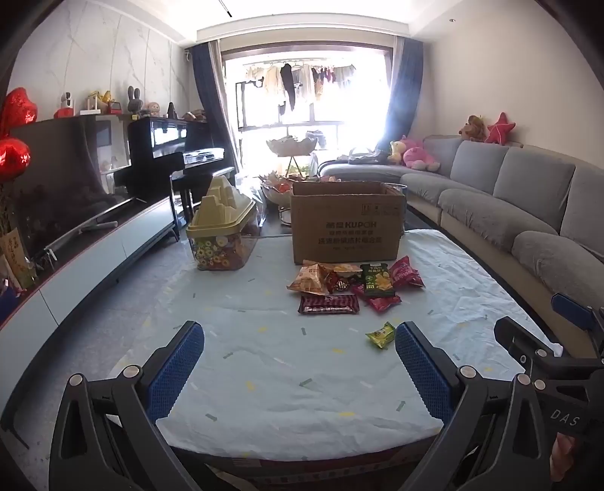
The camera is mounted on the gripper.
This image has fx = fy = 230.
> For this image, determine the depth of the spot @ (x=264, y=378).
25.1 cm.
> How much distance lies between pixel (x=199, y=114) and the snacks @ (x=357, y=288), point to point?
roughly 294.6 cm
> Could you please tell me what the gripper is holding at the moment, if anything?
Nothing
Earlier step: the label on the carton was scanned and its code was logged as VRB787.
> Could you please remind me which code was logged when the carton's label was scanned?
VRB787
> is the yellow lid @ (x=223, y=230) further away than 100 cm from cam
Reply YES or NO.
NO
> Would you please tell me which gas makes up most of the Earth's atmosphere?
Nitrogen
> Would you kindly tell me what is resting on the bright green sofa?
The sofa is grey rather than bright green, and it has plush toys on it.
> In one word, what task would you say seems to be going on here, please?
Sorting
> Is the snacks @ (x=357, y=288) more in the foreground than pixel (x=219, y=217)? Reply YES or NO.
YES
